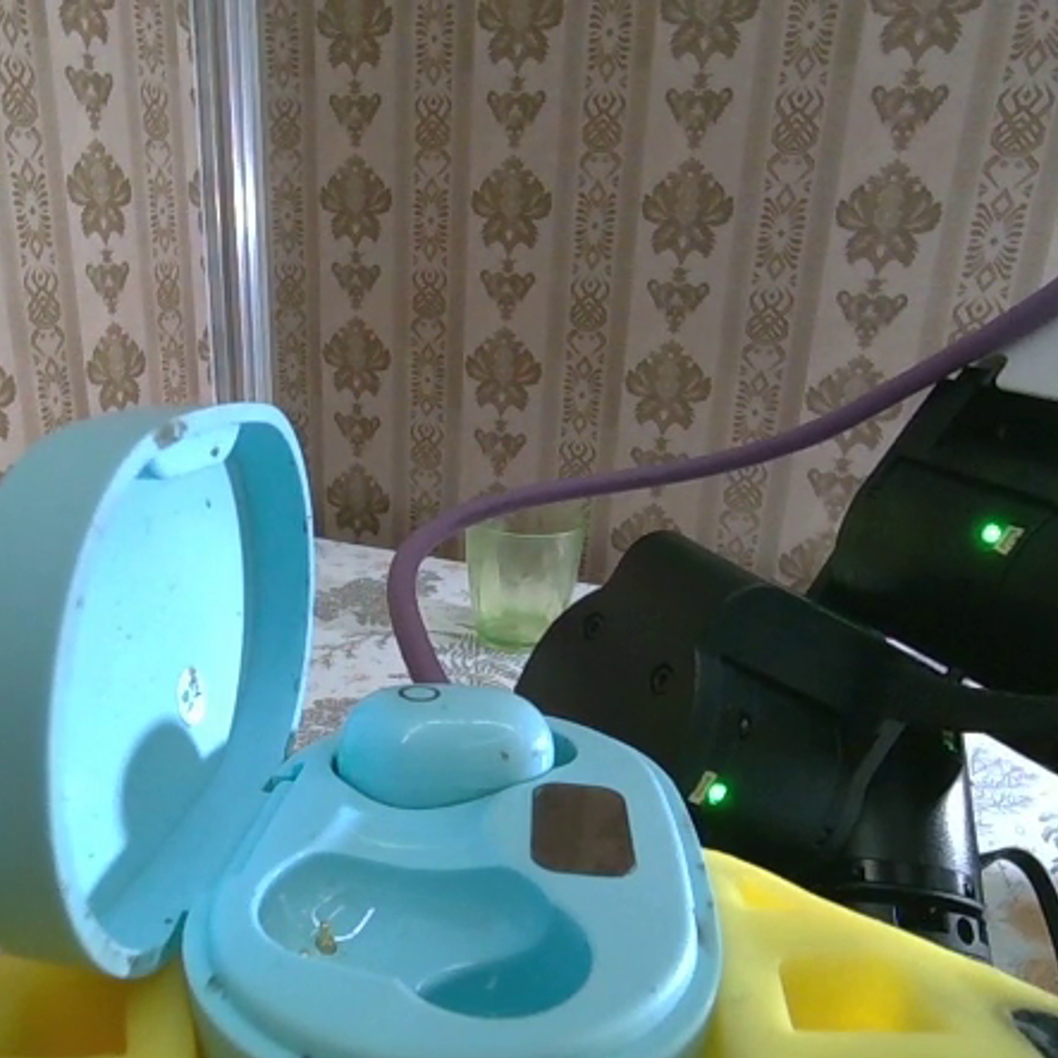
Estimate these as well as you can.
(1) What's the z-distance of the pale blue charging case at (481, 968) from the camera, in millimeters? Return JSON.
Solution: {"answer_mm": 72}
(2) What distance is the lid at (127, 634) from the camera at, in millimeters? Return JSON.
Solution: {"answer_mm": 88}
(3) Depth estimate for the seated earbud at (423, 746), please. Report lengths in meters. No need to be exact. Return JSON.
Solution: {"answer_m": 0.09}
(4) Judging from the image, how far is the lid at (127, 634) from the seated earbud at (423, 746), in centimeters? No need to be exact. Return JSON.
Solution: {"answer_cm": 3}
